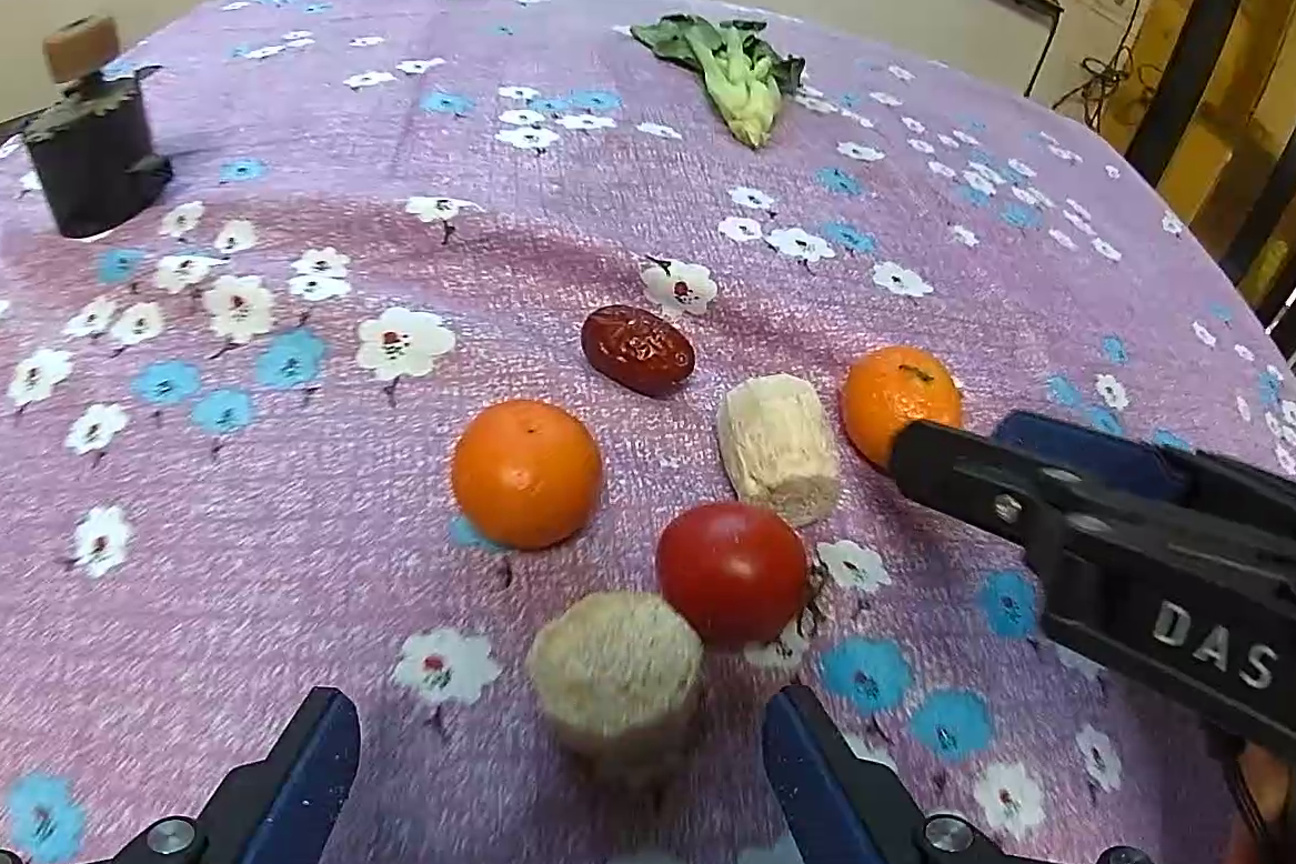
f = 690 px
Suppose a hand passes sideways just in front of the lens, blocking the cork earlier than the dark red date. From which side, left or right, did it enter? left
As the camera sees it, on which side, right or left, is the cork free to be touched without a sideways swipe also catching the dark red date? left
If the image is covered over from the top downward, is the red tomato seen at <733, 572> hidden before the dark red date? no
